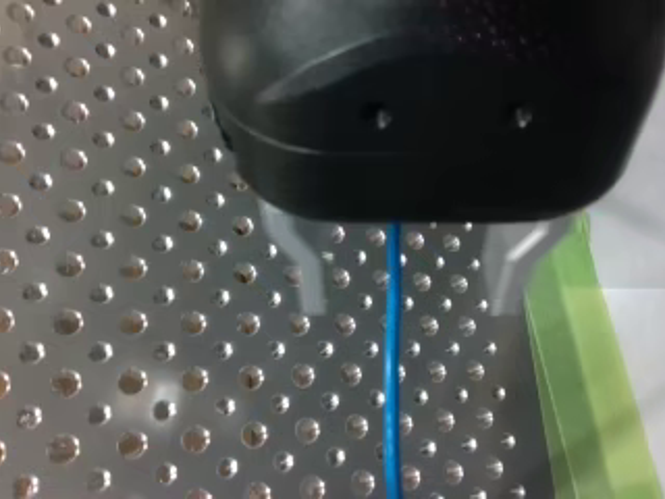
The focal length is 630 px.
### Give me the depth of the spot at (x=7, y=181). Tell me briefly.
About 221mm.

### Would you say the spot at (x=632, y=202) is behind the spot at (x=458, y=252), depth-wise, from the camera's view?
yes

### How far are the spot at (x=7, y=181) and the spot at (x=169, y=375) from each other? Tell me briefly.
Looks like 85mm.

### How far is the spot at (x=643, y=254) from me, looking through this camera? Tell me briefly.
Approximately 348mm.

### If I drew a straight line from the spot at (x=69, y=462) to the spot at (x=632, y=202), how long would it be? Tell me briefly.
Around 318mm, point to point.

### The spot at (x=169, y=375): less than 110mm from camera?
no

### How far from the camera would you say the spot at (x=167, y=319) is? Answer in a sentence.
It's about 225mm away.

